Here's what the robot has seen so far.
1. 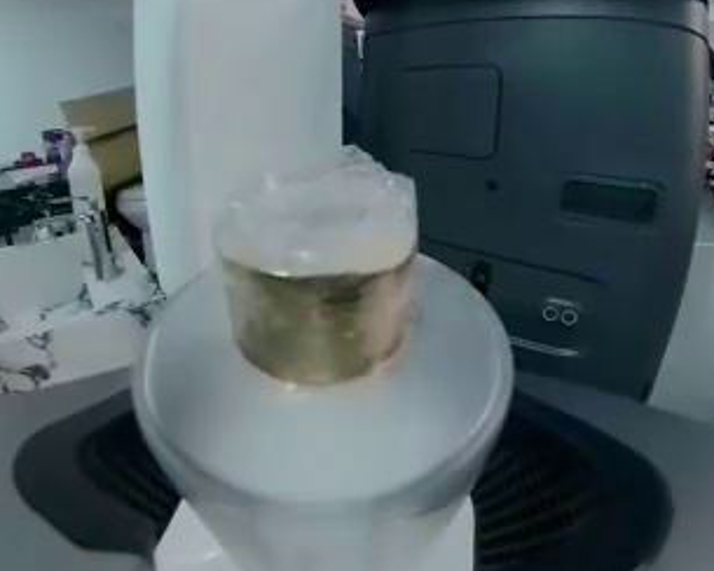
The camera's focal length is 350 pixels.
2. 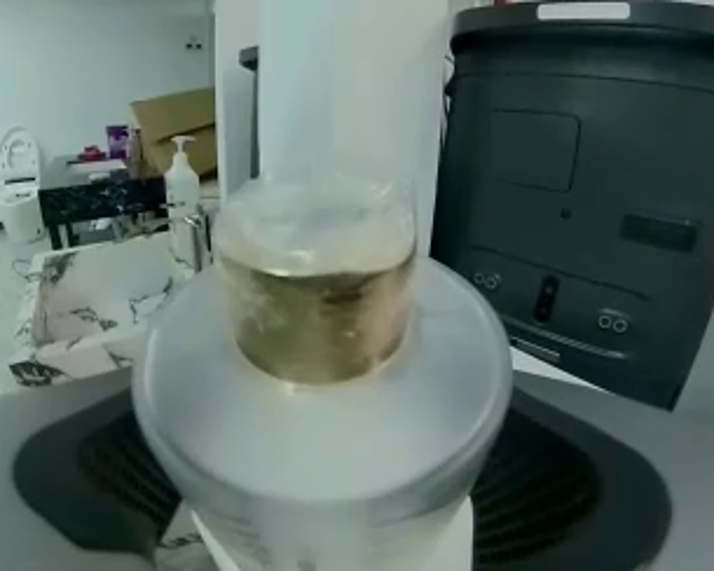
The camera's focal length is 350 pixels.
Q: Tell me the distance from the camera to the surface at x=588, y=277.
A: About 53.6 centimeters
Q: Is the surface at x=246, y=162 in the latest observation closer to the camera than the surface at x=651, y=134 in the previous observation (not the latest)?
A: No
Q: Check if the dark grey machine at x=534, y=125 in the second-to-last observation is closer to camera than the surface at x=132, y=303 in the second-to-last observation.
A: Yes
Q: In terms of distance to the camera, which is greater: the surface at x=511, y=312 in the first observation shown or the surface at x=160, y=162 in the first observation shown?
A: The surface at x=511, y=312 in the first observation shown
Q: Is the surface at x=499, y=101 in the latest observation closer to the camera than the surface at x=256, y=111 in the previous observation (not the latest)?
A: No
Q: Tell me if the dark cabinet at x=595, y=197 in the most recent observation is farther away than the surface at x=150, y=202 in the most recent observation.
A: No
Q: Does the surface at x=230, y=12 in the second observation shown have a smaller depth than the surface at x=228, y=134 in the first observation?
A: No
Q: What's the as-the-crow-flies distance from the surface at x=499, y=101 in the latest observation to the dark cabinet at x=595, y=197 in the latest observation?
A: About 22.5 centimeters
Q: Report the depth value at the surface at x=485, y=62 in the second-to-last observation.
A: About 38.1 centimeters
